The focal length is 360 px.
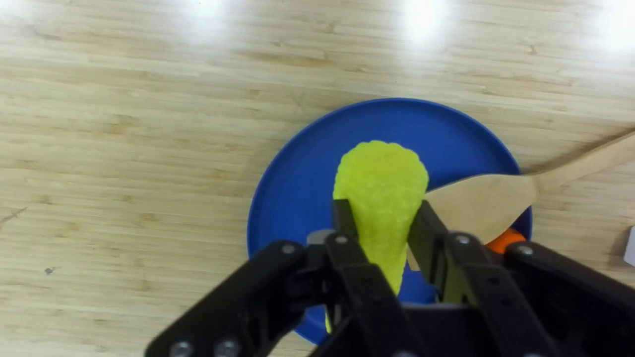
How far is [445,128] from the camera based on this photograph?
0.30 meters

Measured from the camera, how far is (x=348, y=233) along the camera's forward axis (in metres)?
0.13

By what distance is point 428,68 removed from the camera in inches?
11.49

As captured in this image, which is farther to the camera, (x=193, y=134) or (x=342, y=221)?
(x=193, y=134)

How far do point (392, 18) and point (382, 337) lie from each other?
0.861ft

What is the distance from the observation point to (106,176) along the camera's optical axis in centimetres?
31.9

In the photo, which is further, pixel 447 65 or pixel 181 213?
pixel 181 213

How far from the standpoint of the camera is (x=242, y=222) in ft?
1.09

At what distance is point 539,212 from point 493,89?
0.12 metres

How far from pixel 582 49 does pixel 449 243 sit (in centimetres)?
26.2

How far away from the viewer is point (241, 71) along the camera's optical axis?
0.957 feet

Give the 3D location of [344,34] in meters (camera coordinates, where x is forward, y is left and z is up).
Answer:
(0.284, -0.021, 0.113)

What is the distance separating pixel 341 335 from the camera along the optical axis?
0.09m

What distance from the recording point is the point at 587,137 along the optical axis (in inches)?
12.26

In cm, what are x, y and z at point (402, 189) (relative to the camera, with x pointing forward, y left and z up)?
(15.7, -3.7, -0.4)

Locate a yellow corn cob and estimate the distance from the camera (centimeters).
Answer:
[381, 208], 15.7 centimeters

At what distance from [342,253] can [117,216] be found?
285 millimetres

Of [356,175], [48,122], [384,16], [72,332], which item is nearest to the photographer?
[356,175]
